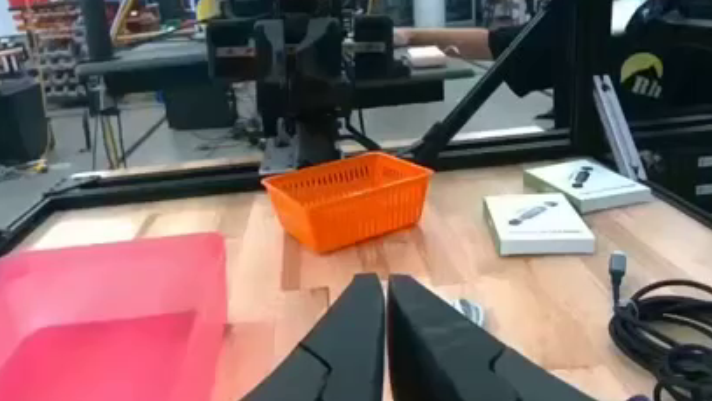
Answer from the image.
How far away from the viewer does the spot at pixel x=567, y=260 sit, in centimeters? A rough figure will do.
47 cm or so.
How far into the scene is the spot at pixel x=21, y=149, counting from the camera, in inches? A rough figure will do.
Close to 125 in.
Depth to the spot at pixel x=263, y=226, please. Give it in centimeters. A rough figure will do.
Around 58 cm.
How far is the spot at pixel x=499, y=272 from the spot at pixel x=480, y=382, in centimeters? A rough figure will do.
My estimate is 41 cm.
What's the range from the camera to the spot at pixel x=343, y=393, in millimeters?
Around 62 mm.
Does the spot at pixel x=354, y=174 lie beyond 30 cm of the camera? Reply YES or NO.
YES
